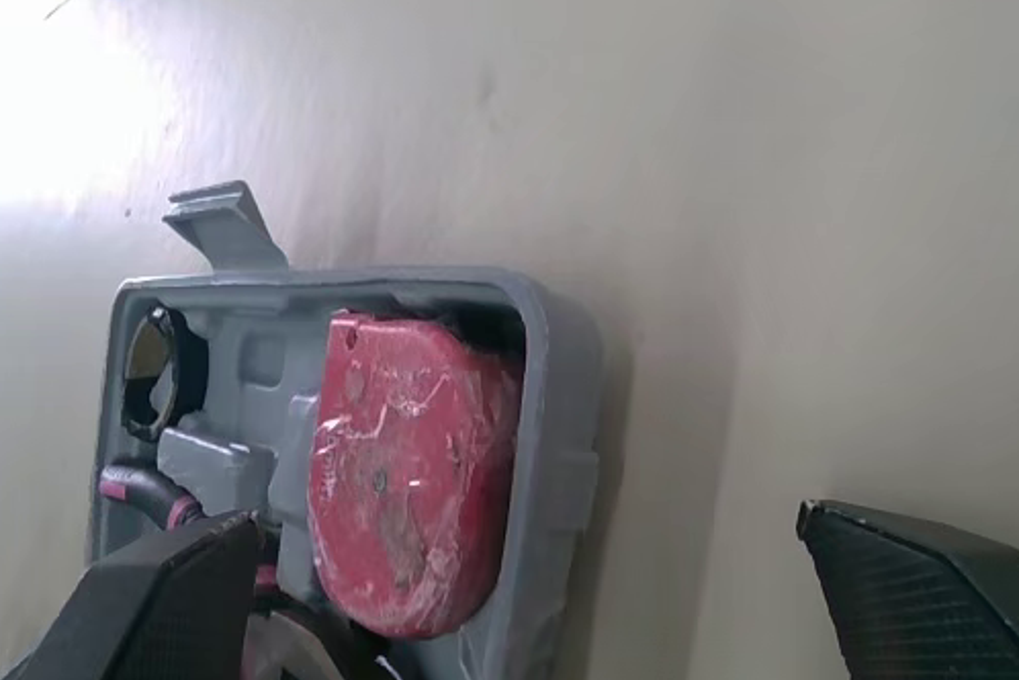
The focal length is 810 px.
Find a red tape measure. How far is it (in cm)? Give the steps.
Location: (414, 476)
Edges: (389, 637), (427, 320)
Apparent size = √((427 - 389)² + (637 - 320)²) = 319 px
Actual size ≈ 5.6 cm
Depth = focal length × actual size / apparent size = 810 × 5.6 / 319 = 14.2 cm
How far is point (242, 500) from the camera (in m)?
0.21
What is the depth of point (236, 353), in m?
0.22
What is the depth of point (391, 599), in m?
0.14
